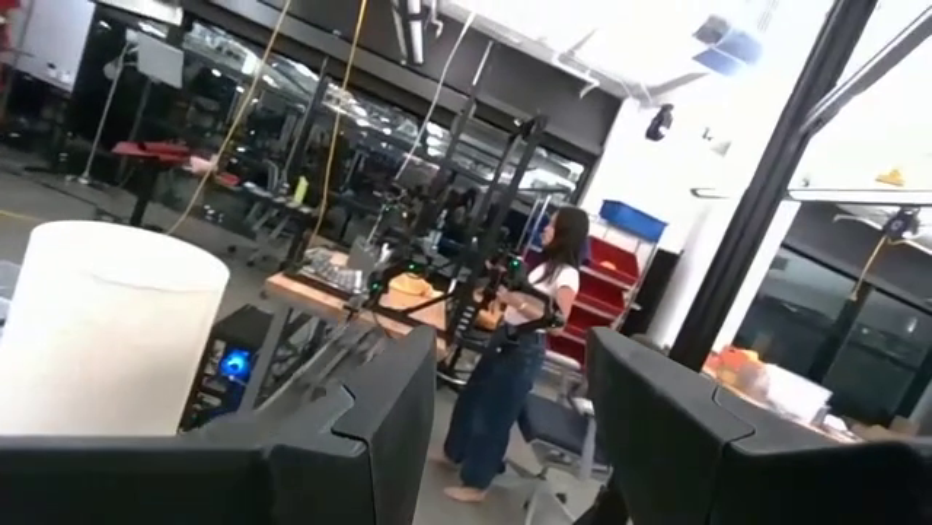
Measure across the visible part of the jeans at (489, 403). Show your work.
True span: about 32.3 cm
Edges: (461, 393), (518, 415)
Span in the image = sqrt((518 - 461)^2 + (415 - 393)^2) = 61 px
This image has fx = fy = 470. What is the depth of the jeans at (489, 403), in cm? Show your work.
Depth = focal length * true span / span in the image = 470 * 32.3 / 61 = 248.9 cm
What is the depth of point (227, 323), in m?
2.162
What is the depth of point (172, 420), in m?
0.485
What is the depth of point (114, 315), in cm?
39.9
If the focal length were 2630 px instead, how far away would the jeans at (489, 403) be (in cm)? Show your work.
Depth = focal length * true span / span in the image = 2630 * 32.3 / 61 = 1392.6 cm
